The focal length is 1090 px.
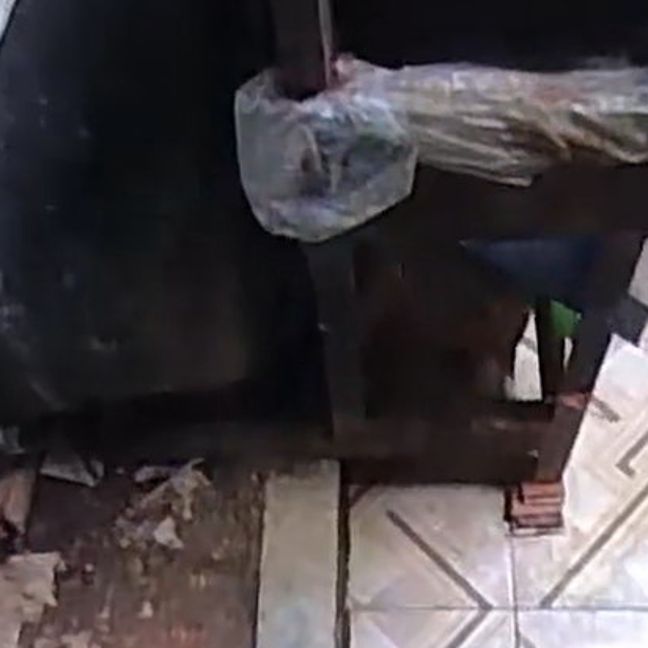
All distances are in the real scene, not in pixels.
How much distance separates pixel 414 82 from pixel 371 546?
0.89 metres

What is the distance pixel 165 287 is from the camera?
1.02m

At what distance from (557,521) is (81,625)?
2.058 feet

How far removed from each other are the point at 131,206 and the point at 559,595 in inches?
32.96

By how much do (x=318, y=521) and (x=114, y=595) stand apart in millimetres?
264

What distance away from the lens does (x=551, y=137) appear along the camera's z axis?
28.65 inches

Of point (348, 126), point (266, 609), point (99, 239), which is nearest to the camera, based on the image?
point (348, 126)

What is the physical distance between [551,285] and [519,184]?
0.30 meters

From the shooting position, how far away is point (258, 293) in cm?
102.1

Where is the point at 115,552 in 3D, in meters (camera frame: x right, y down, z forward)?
(-0.257, 0.283, 1.386)

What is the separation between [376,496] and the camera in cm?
150.5

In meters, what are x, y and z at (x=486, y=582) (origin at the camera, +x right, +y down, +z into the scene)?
(0.220, 0.350, 1.468)

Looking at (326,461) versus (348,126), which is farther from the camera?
(326,461)

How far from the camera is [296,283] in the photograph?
1.02 meters

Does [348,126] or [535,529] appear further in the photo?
[535,529]

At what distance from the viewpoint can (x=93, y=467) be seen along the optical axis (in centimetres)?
141.0

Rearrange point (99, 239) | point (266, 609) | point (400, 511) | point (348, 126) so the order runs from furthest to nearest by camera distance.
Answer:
point (400, 511) > point (266, 609) > point (99, 239) > point (348, 126)

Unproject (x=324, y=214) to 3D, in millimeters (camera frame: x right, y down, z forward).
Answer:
(1, -79, 788)

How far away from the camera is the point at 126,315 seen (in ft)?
3.42

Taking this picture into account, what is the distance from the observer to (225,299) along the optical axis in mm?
1029

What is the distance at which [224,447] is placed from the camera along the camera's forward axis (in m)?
1.41

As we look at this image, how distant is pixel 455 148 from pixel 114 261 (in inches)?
15.37

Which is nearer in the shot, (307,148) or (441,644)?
(307,148)
